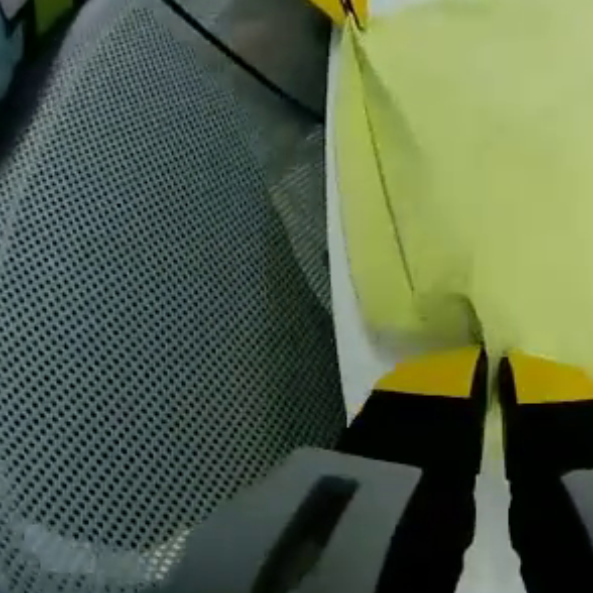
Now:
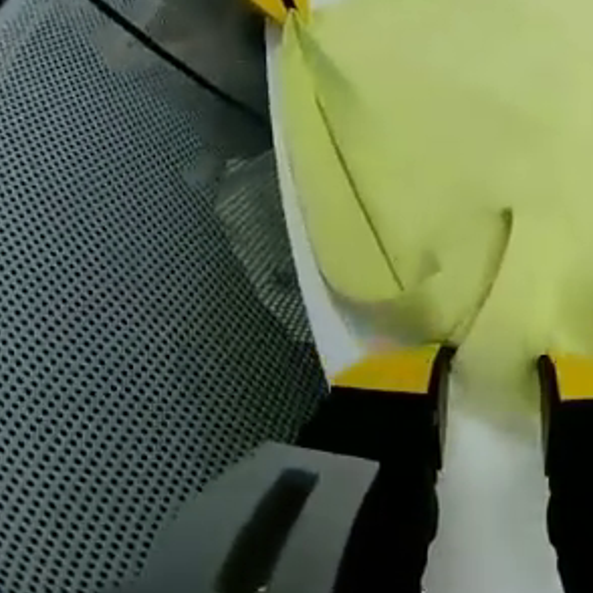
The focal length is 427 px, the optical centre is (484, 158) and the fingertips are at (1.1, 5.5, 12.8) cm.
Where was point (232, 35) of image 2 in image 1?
[301, 29]
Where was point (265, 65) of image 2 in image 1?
[327, 61]
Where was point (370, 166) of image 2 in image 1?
[403, 176]
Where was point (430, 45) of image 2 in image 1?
[469, 65]
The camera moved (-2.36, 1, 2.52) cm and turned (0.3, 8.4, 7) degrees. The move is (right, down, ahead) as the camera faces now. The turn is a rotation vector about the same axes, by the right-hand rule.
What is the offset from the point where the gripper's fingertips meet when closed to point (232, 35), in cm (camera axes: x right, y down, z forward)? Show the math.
Match in image 1: (301, 29)
Lens distortion: too large to triangulate
Depth by eye ≈ 23.8 cm
Right of the camera ≈ -16.7 cm
Down from the camera ≈ -8.2 cm
From the fingertips = (right, down, depth) - fingertips = (-16.7, -8.2, 23.8) - (1.1, 5.5, 12.8) = (-17.8, -13.7, 11.0) cm
Between the fingers? no
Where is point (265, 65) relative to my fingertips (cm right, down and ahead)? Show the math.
Match in image 1: (327, 61)
Lens distortion: too large to triangulate
Depth by eye ≈ 25.1 cm
Right of the camera ≈ -14.6 cm
Down from the camera ≈ -6.2 cm
From the fingertips = (right, down, depth) - fingertips = (-14.6, -6.2, 25.1) - (1.1, 5.5, 12.8) = (-15.7, -11.7, 12.3) cm
Between the fingers? no
